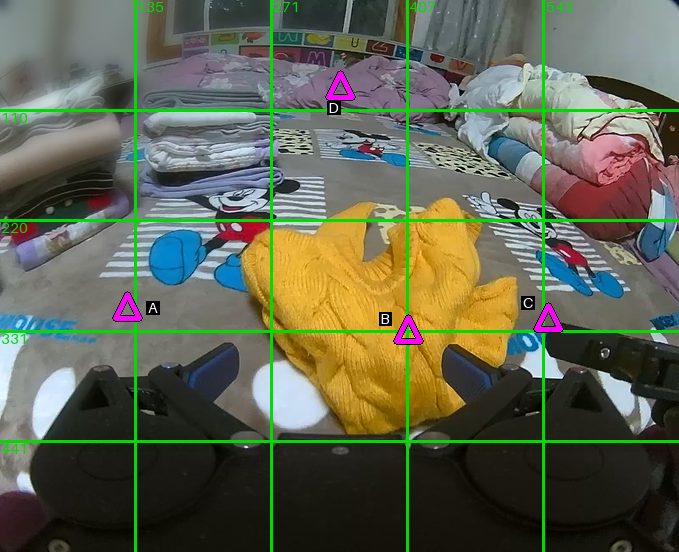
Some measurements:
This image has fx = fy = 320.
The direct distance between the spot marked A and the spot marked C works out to 51.8 cm.
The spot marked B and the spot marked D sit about 149.0 cm from each other.
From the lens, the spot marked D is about 135.0 cm away.
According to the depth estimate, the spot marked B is 20.6 cm from the camera.
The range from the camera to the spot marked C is 35.7 cm.
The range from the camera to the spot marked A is 28.9 cm.
